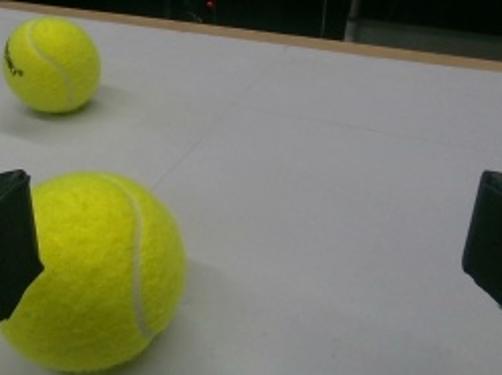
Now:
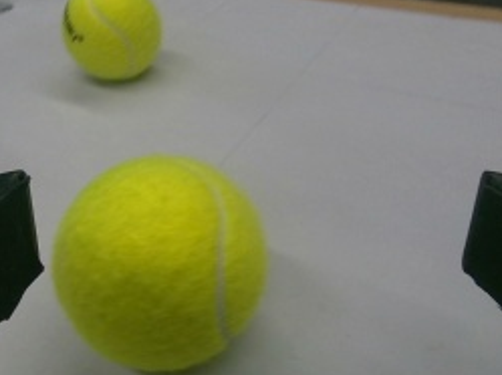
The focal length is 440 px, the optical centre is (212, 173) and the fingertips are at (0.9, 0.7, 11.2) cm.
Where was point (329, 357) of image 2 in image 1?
[247, 354]
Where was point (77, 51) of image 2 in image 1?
[17, 85]
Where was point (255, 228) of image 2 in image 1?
[172, 233]
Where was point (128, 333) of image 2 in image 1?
[50, 330]
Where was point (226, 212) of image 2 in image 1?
[143, 217]
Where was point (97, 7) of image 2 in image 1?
[37, 43]
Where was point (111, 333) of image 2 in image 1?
[35, 331]
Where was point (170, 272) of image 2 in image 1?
[88, 270]
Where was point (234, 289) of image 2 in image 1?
[151, 286]
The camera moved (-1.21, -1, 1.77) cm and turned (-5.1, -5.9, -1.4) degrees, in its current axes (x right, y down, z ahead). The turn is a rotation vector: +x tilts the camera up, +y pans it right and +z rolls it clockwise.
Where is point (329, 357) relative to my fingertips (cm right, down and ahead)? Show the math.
In image 1: (247, 354)
Lens distortion: small
Without the rotation = (247, 354) rotated by (5.1, 5.9, 1.4) degrees = (287, 313)
Parallax in y = 313 - 357 = -44 px
Pixels from centre = 313 - 173 = 140 px
Depth = (focal length * move down - pixels from centre * move ahead) / parallax = (440 * (-1) - 140 * 1.77) / (-44) = (-440 - 247.8) / (-44) = -687.8 / (-44) = 15.6 cm
Right of the camera = (x - centre x) * depth / focal length = (329 - 212) * 15.6 / 440 = 4.1 cm
Down from the camera = (y - centre y) * depth / focal length = (357 - 173) * 15.6 / 440 = 6.5 cm
From the fingertips = (right, down, depth) - fingertips = (4.1, 6.5, 15.6) - (0.9, 0.7, 11.2) = (3.2, 5.8, 4.4) cm
Is that point where the fingertips would close? no
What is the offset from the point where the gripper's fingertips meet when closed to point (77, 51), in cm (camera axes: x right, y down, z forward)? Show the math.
In image 1: (17, 85)
Lens distortion: small
Without the rotation = (17, 85) rotated by (5.1, 5.9, 1.4) degrees = (68, 44)
Parallax in x = 68 - 77 = -9 px, too small to triangulate
Depth by eye: about 27.7 cm
Right of the camera = (x - centre x) * depth / focal length = (77 - 212) * 27.7 / 440 = -8.5 cm
Down from the camera = (y - centre y) * depth / focal length = (51 - 173) * 27.7 / 440 = -7.7 cm
From the fingertips = (right, down, depth) - fingertips = (-8.5, -7.7, 27.7) - (0.9, 0.7, 11.2) = (-9.4, -8.4, 16.5) cm
Is that point where the fingertips would close? no
